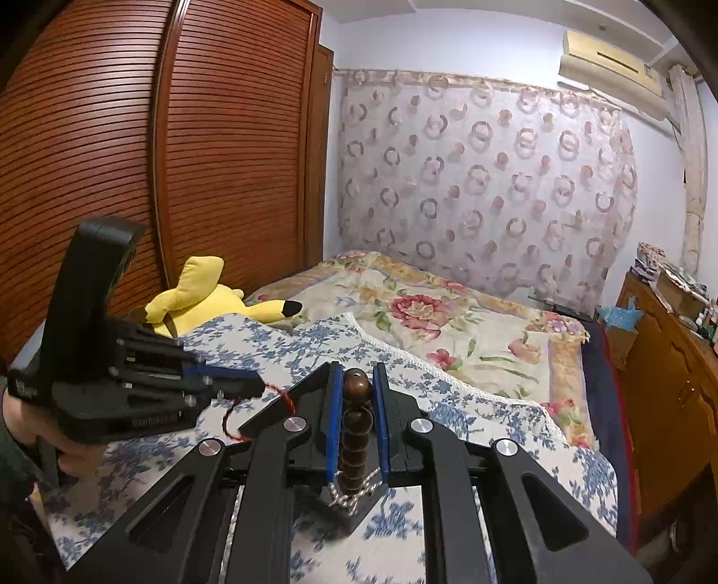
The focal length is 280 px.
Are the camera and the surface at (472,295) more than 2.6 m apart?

no

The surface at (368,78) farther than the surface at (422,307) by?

~0.52 m

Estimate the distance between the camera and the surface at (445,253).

~1.97 m

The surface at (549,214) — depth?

~1.48 m

